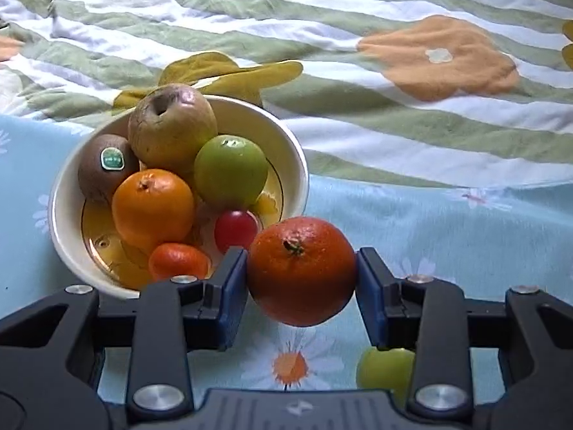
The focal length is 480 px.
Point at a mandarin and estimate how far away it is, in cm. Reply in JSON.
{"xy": [179, 261], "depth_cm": 28.9}
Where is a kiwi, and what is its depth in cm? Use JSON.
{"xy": [105, 167], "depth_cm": 34.3}
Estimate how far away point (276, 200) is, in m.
0.362
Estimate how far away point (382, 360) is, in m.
0.233
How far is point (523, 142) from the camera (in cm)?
64.8
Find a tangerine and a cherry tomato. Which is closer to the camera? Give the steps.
Tangerine: at (301, 271), depth ≈ 12.3 cm
Cherry tomato: at (237, 229), depth ≈ 31.8 cm
Comparison: 12.3 < 31.8
Closer: tangerine
